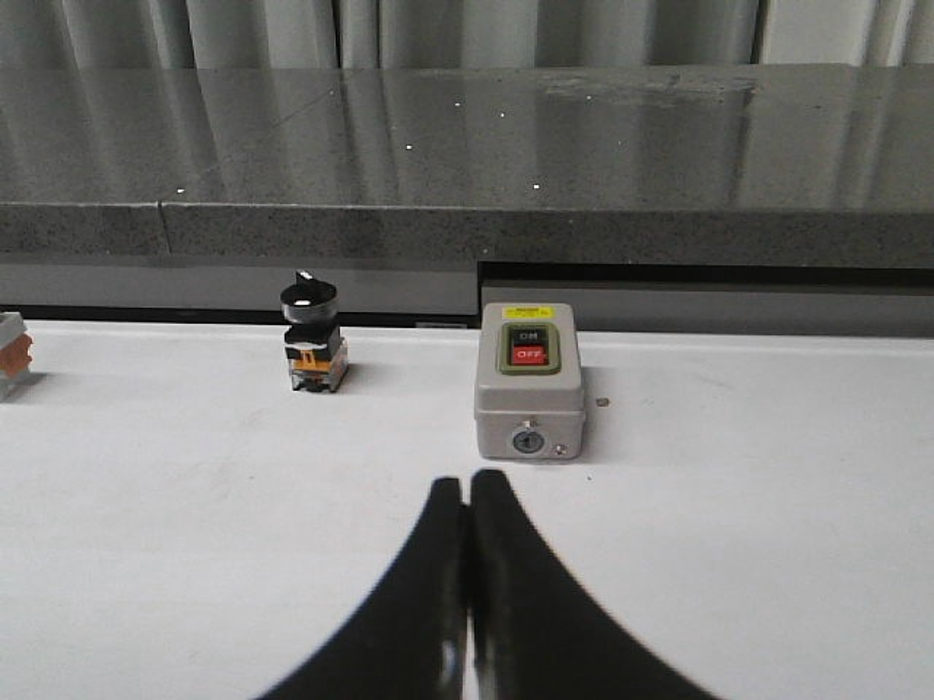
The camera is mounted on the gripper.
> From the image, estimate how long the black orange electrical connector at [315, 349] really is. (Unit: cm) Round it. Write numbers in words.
seven centimetres
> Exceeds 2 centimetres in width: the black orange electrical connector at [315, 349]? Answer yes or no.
yes
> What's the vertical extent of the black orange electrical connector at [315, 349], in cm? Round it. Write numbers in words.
seven centimetres
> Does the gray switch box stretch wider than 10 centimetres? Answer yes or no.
no
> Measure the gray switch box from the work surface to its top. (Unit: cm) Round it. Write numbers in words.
five centimetres
